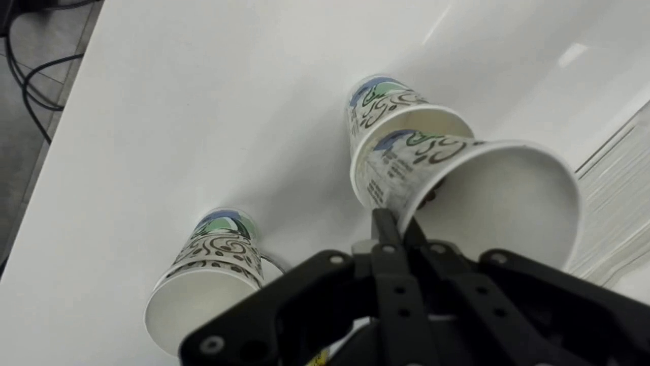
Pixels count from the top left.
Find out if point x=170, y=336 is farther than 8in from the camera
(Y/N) Y
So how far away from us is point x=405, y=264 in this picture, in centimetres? 11.8cm
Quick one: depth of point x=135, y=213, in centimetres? 36.9cm
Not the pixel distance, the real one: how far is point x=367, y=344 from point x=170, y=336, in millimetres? 243mm
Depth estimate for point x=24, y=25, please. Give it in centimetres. 102.4cm
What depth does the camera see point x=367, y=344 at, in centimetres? 8.7cm
